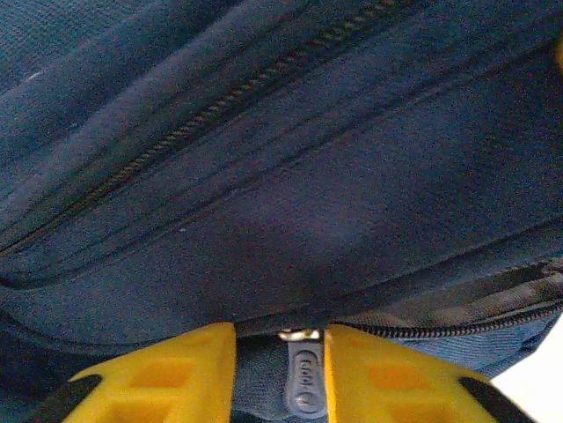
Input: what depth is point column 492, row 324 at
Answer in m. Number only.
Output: 0.100
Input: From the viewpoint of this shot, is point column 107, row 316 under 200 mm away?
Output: yes
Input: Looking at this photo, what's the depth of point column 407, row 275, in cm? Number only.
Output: 8.2
